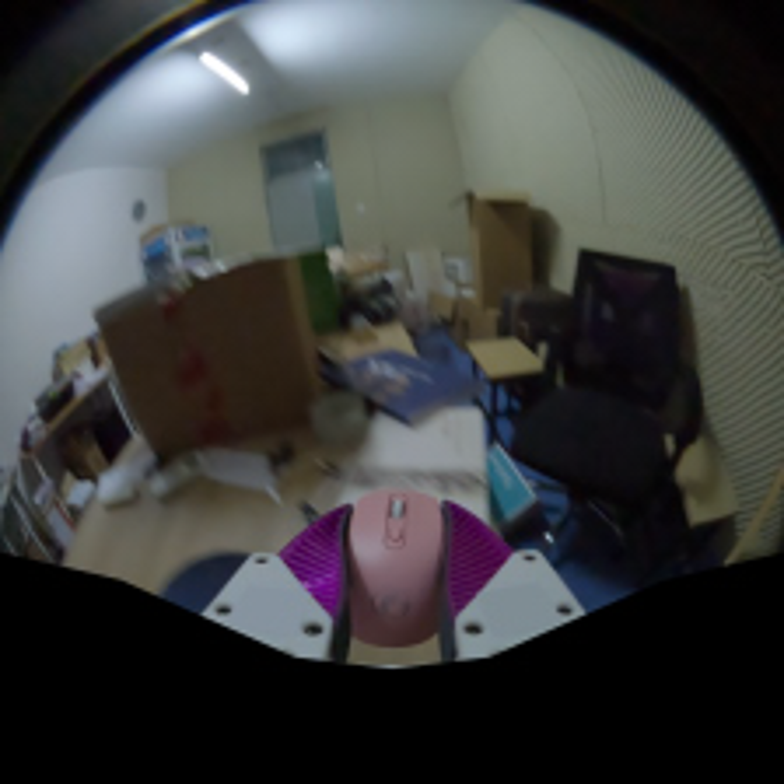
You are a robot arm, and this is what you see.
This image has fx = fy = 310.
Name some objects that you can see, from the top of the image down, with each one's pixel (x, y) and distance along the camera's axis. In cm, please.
- tall cardboard box: [498, 222]; 166.2 cm
- white box: [456, 271]; 307.5 cm
- green box: [320, 288]; 99.6 cm
- large cardboard box: [225, 358]; 47.4 cm
- wooden stool: [502, 358]; 137.6 cm
- black office chair: [624, 407]; 85.3 cm
- white paper: [442, 456]; 41.2 cm
- white paper: [225, 467]; 47.5 cm
- teal box: [512, 495]; 103.1 cm
- dark blue round mat: [194, 586]; 25.3 cm

